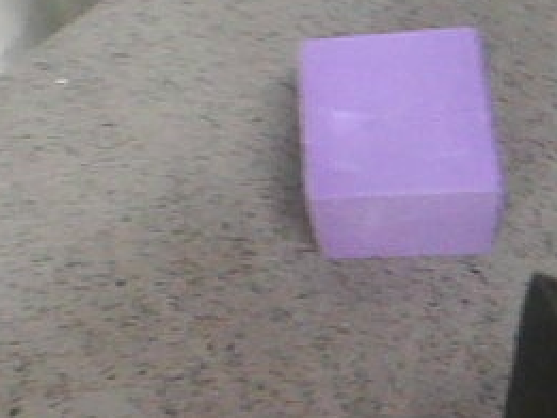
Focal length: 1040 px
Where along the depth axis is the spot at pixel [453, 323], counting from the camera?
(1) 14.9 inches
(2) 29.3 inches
(1) 14.9 inches

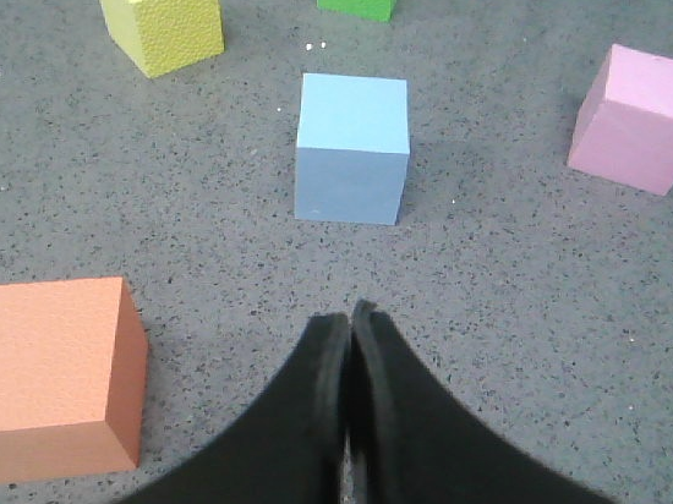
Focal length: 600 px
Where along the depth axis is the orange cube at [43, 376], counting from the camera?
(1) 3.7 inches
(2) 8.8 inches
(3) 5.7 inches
(2) 8.8 inches

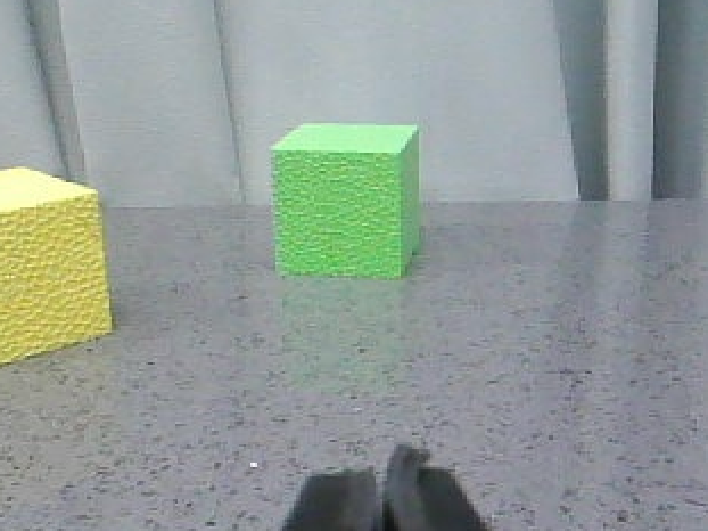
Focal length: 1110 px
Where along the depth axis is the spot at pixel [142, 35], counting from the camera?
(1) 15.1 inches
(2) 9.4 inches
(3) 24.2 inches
(3) 24.2 inches

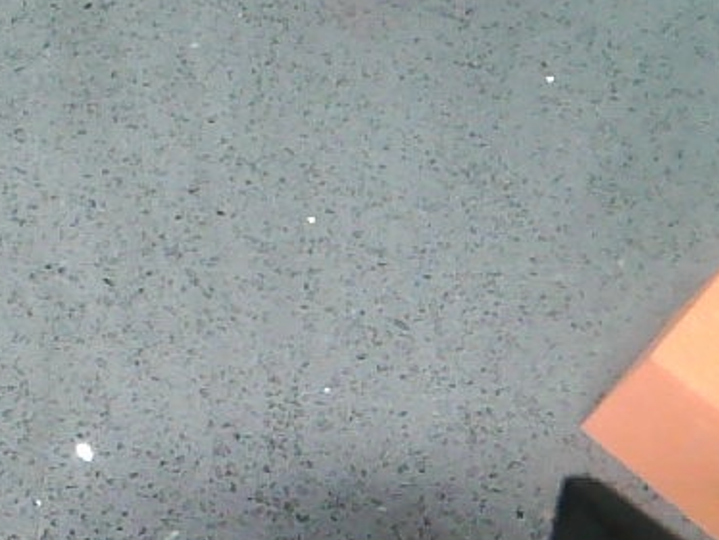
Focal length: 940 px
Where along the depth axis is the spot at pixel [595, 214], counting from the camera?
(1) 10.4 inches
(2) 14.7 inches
(2) 14.7 inches

